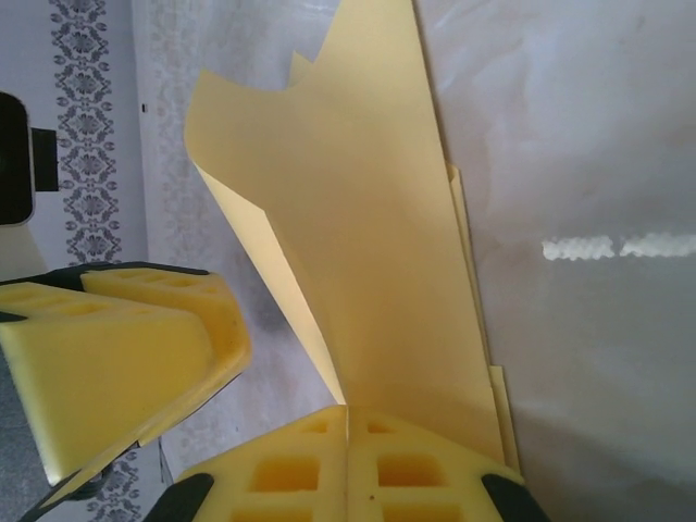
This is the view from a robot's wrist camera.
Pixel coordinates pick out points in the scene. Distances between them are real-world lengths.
the spot at (589, 30) distance from the spot at (350, 222) - 5.6 centimetres.
lens-to-spot at (445, 214) distance - 8.6 centimetres.
depth reading for the spot at (360, 162) - 9.9 centimetres.
measured distance the spot at (360, 162) to the spot at (2, 353) - 8.3 centimetres.
range to the spot at (2, 353) - 8.3 centimetres.
camera range to the spot at (572, 314) - 6.9 centimetres.
the spot at (445, 214) to the spot at (572, 314) dist - 3.0 centimetres.
camera depth of the spot at (589, 30) - 6.4 centimetres.
